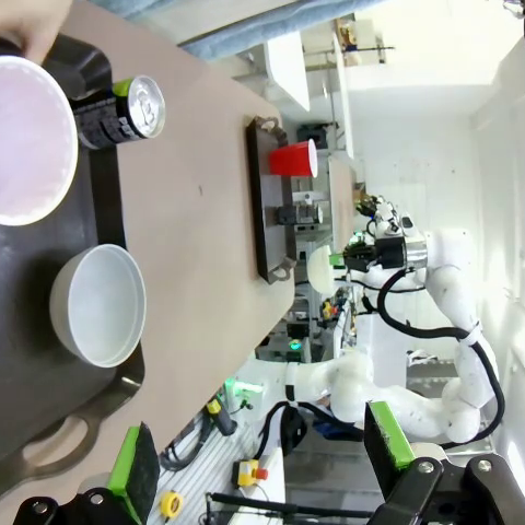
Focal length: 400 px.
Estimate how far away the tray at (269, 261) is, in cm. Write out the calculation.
True size ≈ 39.7 cm
Edge pixels: (264, 119), (278, 280)
Apparent size = √((278 − 264)² + (280 − 119)²) = 162 px
Depth = focal length × true size ÷ apparent size = 400 × 39.7 ÷ 162 = 98.0 cm
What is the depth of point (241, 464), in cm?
113.1
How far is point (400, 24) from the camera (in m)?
2.979
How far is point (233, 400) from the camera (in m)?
1.035
